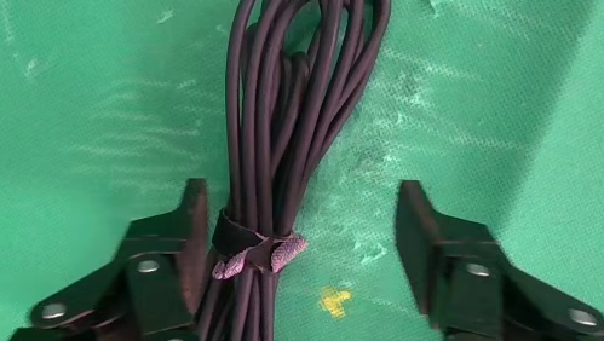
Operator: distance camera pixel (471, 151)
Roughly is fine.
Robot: 0.21 m
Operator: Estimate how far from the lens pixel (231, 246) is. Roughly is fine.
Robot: 0.18 m
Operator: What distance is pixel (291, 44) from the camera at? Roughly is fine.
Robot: 0.19 m
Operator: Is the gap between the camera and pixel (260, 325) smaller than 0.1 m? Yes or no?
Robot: No
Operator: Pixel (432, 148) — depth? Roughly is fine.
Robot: 0.21 m
